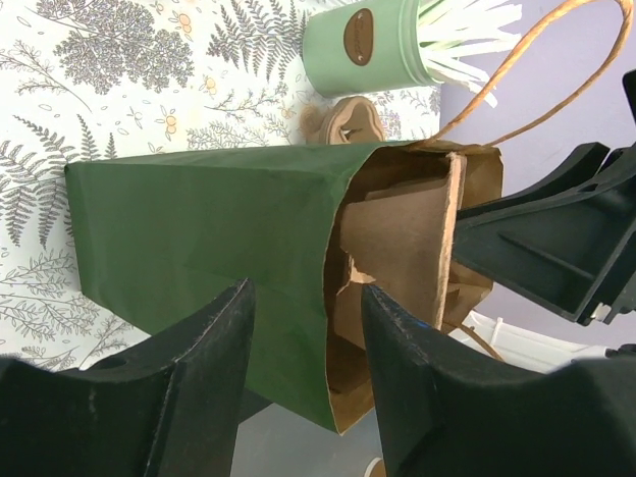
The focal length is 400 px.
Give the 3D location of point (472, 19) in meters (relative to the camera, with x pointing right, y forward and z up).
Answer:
(0.170, 0.440, 0.240)

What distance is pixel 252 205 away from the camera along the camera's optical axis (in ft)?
0.590

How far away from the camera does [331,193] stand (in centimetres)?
15.3

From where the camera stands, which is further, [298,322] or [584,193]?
[584,193]

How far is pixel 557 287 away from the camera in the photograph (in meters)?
0.208

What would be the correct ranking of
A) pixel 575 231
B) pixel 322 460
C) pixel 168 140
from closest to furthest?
pixel 575 231 < pixel 168 140 < pixel 322 460

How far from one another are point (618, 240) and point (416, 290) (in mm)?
121

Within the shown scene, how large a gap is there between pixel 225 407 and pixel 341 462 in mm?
697

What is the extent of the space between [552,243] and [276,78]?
0.365 m

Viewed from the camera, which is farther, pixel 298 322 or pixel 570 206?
pixel 570 206

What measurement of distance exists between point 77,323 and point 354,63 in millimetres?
386

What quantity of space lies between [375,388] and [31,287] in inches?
12.38

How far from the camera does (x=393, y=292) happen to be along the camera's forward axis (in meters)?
0.157

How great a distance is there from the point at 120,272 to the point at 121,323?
0.369 feet

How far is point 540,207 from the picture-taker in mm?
206

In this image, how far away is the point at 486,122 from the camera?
0.772m

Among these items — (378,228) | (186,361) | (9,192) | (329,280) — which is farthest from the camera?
(9,192)

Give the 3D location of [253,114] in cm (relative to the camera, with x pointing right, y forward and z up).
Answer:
(-7.3, 44.9, 13.9)

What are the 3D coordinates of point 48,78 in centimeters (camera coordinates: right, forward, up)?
(-20.7, 30.0, 12.3)

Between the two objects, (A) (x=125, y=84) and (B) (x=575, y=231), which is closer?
(B) (x=575, y=231)

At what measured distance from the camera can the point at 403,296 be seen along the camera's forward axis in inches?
6.02

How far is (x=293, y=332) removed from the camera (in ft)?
0.581

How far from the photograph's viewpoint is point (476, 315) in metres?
0.546
